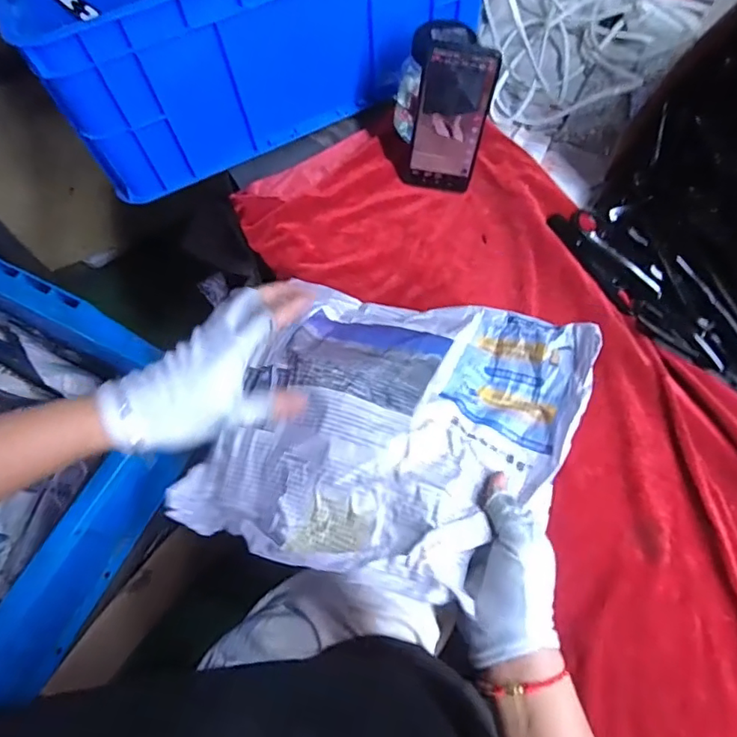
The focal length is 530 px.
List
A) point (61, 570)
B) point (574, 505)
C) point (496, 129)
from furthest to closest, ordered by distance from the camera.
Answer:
1. point (496, 129)
2. point (574, 505)
3. point (61, 570)

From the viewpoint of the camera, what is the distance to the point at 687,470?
0.54 m

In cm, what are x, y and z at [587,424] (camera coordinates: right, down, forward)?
(22.5, 5.5, 54.6)

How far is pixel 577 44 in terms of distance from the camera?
73.3 centimetres

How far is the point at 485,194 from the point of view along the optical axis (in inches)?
24.75

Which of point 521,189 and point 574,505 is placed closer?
point 574,505

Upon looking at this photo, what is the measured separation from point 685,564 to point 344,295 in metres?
0.42

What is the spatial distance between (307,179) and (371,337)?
0.26 m

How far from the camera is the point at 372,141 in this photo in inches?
25.73

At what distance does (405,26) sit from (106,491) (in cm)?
58.5

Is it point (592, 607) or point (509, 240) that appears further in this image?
point (509, 240)

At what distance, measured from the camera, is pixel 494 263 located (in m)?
0.61

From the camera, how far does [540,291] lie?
60.0 centimetres

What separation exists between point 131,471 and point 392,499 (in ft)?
0.82

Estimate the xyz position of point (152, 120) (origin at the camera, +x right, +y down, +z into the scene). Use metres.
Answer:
(-0.225, -0.260, 0.546)

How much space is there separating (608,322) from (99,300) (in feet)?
3.71

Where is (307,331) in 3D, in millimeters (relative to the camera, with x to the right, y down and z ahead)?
(-58, -38, 511)

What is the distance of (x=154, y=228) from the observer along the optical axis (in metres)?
1.19

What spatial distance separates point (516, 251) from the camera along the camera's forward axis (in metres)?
0.61

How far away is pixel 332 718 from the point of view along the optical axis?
28.9 centimetres

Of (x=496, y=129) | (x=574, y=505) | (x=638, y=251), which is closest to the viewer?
(x=574, y=505)

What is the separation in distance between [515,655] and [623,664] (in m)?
0.21

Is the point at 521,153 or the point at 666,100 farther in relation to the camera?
the point at 521,153
